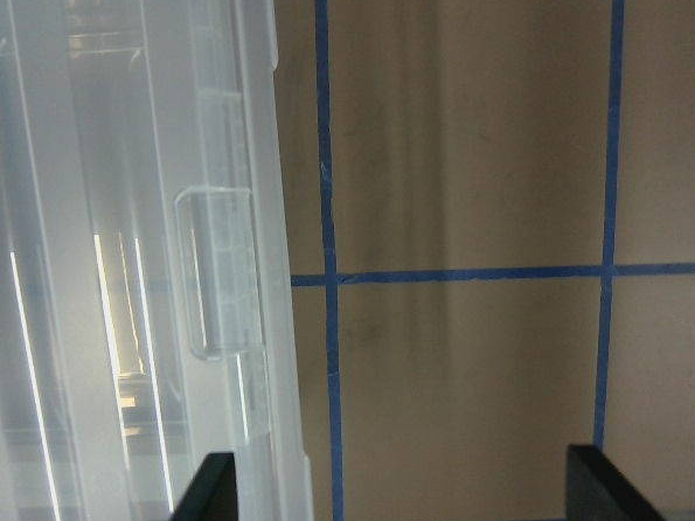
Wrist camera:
How much distance separates the camera from pixel 671,327? Answer: 47.2 cm
how far between pixel 671,327 and pixel 458,40 Answer: 30.9 cm
Distance of pixel 636,320 from the lens? Answer: 47.0 cm
From this vantage point, how far off is pixel 458,40? Answer: 43.1 cm
what's the real distance pixel 354,270 to pixel 410,269 Answer: 4.7 cm
Looking at this photo, what's the depth of pixel 354,270? Answer: 45.7 cm
